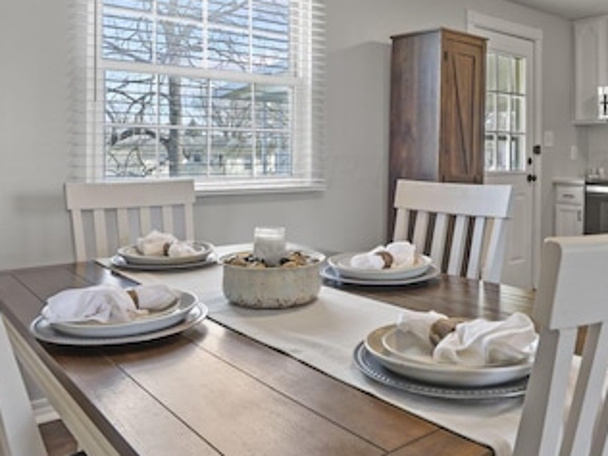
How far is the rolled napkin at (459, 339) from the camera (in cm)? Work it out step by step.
Endpoints: (401, 329), (535, 331)
Actual size ≈ 20.9 cm
Size in pixels = sqrt((535 - 401)^2 + (331 - 329)^2) = 134 px
Focal length ≈ 590 px
Distance = focal length * actual size / size in pixels = 590 * 20.9 / 134 = 92.0 cm
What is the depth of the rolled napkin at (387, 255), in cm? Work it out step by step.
Endpoints: (350, 258), (417, 255)
Actual size ≈ 18.8 cm
Size in pixels = sqrt((417 - 350)^2 + (258 - 255)^2) = 67 px
Distance = focal length * actual size / size in pixels = 590 * 18.8 / 67 = 165.6 cm
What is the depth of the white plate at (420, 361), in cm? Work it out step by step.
Endpoints: (362, 340), (518, 380)
Actual size ≈ 23.9 cm
Size in pixels = sqrt((518 - 362)^2 + (380 - 340)^2) = 161 px
Distance = focal length * actual size / size in pixels = 590 * 23.9 / 161 = 87.6 cm
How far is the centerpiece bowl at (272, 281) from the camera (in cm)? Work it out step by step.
Endpoints: (221, 282), (322, 278)
Actual size ≈ 22.6 cm
Size in pixels = sqrt((322 - 221)^2 + (282 - 278)^2) = 101 px
Distance = focal length * actual size / size in pixels = 590 * 22.6 / 101 = 132.0 cm
